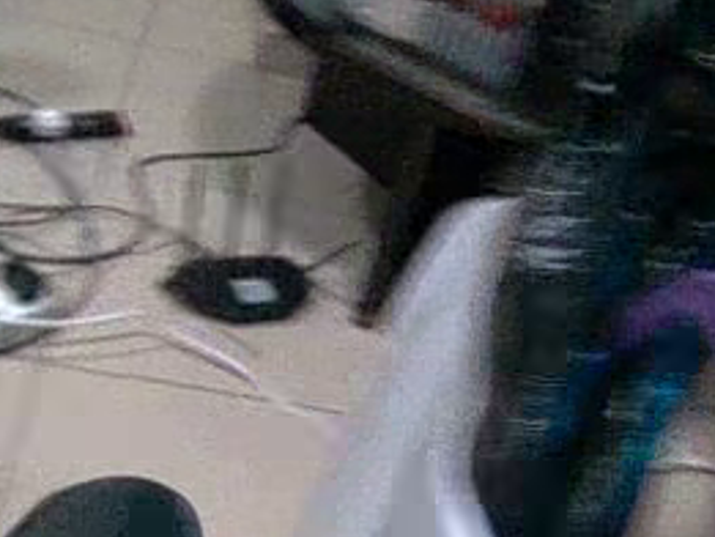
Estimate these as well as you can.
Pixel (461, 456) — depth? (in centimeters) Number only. 18.3
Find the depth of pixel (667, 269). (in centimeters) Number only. 19.1
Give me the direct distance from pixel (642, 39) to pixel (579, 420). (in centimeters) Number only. 6.7
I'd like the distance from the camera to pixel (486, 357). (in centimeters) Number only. 18.4
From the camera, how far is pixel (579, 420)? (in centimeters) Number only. 17.1
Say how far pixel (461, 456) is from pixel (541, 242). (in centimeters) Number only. 3.8
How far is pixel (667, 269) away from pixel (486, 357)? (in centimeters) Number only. 3.6
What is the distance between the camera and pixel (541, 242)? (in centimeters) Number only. 18.1
